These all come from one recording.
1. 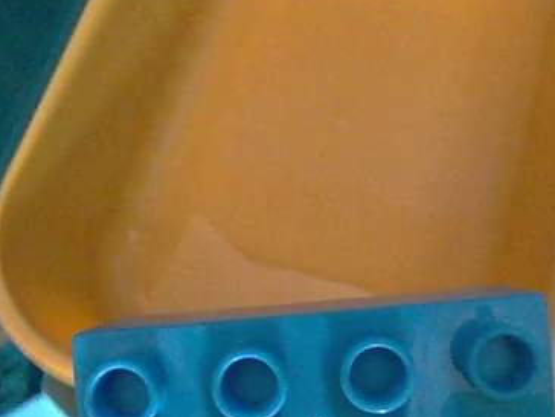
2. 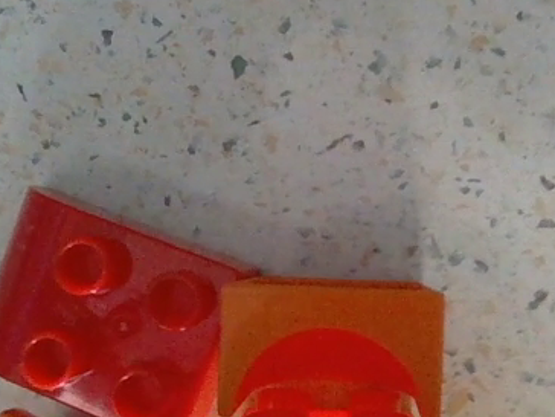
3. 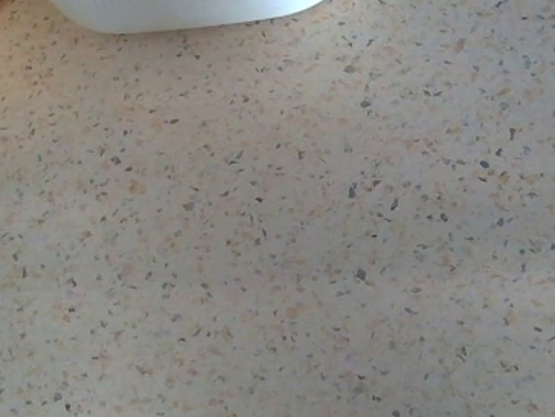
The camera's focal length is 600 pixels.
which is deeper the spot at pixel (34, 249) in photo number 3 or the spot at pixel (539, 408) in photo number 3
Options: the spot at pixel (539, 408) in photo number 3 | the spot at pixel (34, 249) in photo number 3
the spot at pixel (34, 249) in photo number 3
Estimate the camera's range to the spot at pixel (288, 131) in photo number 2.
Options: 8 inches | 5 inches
5 inches
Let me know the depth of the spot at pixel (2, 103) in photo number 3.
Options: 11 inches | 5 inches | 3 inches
11 inches
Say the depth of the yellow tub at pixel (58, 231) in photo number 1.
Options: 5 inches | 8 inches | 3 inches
8 inches
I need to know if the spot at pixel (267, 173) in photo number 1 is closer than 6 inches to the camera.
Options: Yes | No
No
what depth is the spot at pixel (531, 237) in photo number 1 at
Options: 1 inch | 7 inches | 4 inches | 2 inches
7 inches
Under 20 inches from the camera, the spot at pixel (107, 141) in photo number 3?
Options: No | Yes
Yes
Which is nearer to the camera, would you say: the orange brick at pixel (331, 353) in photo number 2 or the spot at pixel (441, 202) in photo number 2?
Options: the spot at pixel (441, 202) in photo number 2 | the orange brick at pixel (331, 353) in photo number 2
the orange brick at pixel (331, 353) in photo number 2
